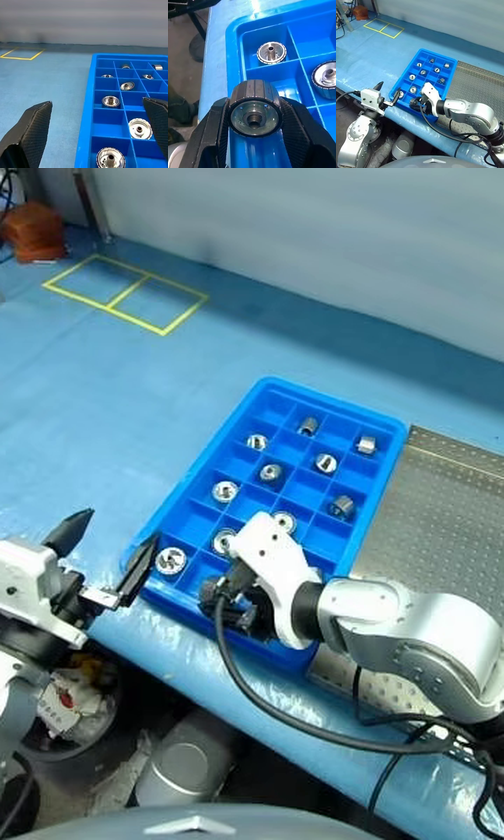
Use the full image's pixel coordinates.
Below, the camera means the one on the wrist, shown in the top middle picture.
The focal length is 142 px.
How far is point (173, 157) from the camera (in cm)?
25.8
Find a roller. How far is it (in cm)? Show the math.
Pixel: (271, 52)
Edge pixels: (257, 56), (285, 48)
Size in the image = √((285 - 257)² + (56 - 48)²) = 29 px
True size ≈ 3.3 cm
Distance = focal length × true size / size in the image = 142 × 3.3 / 29 = 16.2 cm
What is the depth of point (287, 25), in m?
0.156
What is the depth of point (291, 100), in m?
0.086
